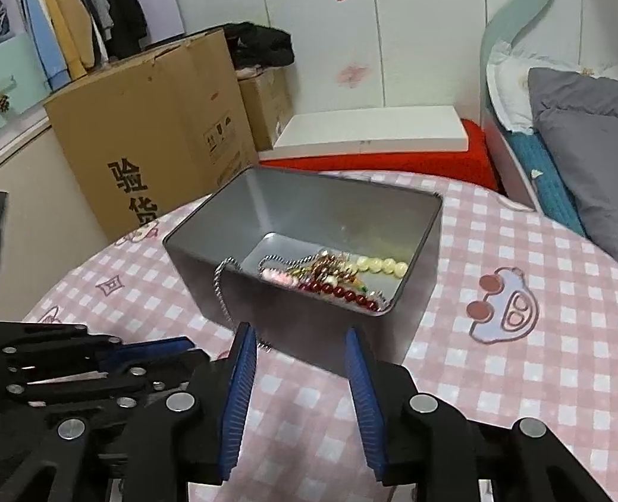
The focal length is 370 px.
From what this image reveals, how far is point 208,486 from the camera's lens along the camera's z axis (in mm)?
156

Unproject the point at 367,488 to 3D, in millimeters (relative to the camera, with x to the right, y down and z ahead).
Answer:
(28, 113, 147)

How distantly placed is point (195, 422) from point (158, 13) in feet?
4.887

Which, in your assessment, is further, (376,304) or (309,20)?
(309,20)

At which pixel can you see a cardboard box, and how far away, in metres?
(157, 135), 0.754 metres

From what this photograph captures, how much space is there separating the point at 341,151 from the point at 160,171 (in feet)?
1.858

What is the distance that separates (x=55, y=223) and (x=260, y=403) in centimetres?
97.2

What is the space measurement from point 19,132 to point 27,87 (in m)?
0.138

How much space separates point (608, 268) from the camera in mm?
210

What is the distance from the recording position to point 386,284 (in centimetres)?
23.9

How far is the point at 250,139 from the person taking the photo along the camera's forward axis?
3.486 feet

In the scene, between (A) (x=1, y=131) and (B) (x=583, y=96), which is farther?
(B) (x=583, y=96)

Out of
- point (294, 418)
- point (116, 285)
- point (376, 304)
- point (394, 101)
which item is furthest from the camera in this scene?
point (394, 101)

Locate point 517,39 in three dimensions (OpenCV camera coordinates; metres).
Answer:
(0.738, -0.734, 0.984)

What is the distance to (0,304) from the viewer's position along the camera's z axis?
2.236 feet

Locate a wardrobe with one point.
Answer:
[2,5]

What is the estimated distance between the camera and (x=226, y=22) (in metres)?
1.167

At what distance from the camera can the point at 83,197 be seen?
0.950m

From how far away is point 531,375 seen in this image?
17.1 centimetres
